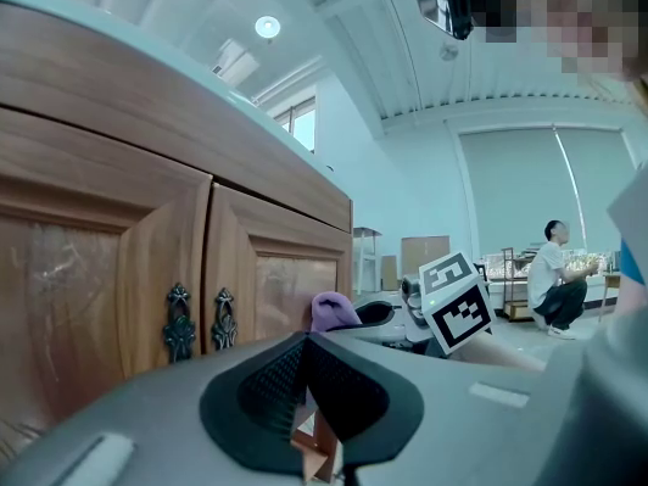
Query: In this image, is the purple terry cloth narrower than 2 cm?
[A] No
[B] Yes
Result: A
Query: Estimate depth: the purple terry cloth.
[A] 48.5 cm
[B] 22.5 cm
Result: B
